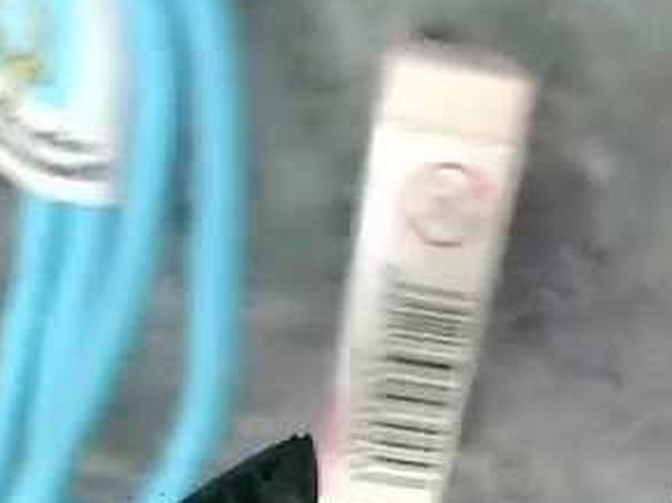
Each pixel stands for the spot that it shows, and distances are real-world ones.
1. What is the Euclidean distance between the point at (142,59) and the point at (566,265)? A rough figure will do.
About 2 inches
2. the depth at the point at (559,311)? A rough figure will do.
About 5 inches
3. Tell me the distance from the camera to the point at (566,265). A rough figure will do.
About 5 inches
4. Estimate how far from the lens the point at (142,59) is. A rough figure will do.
About 5 inches
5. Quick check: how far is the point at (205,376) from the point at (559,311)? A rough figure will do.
About 2 inches
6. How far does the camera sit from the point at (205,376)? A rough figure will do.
About 5 inches
